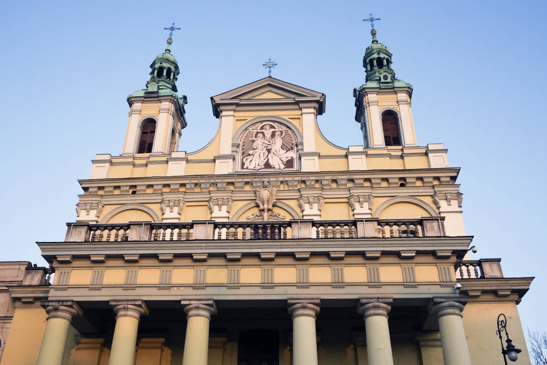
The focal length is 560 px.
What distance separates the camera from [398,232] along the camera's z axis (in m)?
19.8

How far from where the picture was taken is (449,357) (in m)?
17.4

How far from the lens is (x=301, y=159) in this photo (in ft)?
90.2

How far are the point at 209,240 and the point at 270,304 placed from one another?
9.84 ft

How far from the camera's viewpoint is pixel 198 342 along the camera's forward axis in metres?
17.8

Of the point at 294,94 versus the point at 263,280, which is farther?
the point at 294,94

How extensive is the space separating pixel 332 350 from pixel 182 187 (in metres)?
10.6

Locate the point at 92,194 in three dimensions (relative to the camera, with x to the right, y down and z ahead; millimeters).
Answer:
(-8774, 595, 27100)

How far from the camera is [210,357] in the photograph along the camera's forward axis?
2133 cm

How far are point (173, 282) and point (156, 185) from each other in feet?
29.0

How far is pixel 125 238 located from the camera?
20651mm

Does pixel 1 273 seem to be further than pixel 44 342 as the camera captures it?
Yes

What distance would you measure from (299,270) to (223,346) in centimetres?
505

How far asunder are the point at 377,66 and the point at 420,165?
29.7ft

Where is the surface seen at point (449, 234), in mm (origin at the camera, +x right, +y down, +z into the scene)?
(7732, 2270, 24653)

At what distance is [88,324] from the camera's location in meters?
21.1

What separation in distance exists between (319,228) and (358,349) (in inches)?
194

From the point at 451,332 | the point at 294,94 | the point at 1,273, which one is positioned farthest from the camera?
the point at 294,94

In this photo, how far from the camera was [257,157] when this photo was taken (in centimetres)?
2796

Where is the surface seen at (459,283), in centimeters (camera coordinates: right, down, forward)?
(640, 348, 1931)

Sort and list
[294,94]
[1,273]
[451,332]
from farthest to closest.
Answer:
[294,94] > [1,273] > [451,332]

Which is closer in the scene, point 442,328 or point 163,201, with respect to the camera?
point 442,328

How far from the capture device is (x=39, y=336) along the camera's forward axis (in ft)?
72.3
